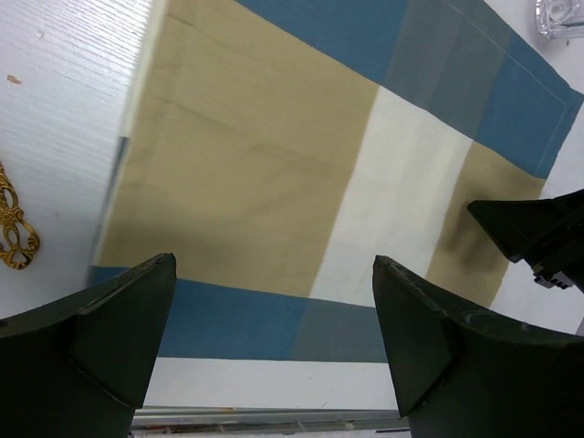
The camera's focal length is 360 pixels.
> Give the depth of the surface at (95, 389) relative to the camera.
Its depth is about 0.089 m.
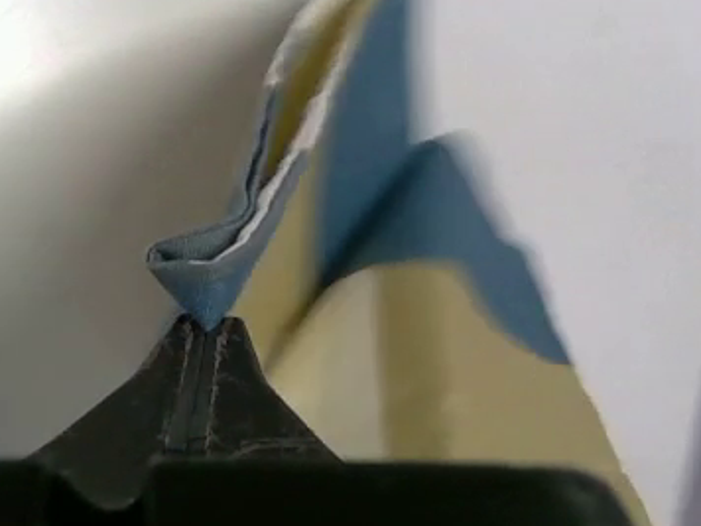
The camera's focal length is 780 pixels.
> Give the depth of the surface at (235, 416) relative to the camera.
Its depth is about 0.092 m.
